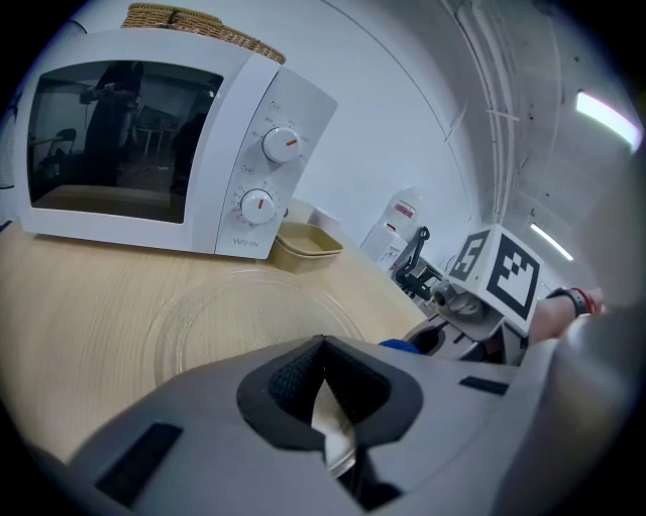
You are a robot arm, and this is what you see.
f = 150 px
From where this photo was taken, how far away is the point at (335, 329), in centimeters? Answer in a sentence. The point at (335, 329) appears at a camera distance of 21 centimeters.
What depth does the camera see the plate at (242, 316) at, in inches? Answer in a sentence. The depth of the plate at (242, 316) is 6 inches.
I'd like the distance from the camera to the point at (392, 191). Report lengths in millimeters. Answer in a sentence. The point at (392, 191) sits 1385 millimeters from the camera.
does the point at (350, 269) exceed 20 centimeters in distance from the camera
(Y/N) Y
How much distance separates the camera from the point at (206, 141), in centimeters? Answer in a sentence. The point at (206, 141) appears at a camera distance of 10 centimeters.
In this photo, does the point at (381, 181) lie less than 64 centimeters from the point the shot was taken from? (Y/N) N
